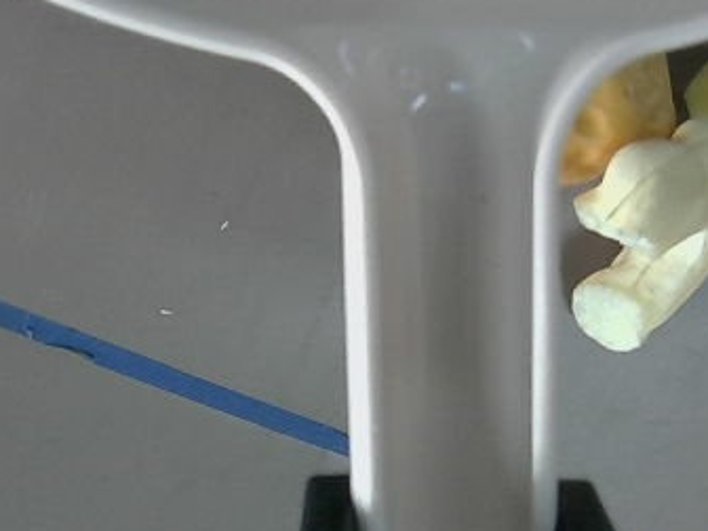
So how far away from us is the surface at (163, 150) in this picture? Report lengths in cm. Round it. Maybe 32 centimetres.
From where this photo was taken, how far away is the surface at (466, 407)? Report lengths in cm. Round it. It's about 14 centimetres away.
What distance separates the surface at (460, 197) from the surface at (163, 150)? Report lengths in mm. Just about 197 millimetres.
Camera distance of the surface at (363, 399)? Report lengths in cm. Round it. 15 centimetres from the camera.
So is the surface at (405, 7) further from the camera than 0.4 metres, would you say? no
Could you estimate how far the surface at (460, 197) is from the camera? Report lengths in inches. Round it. Roughly 6 inches from the viewpoint.
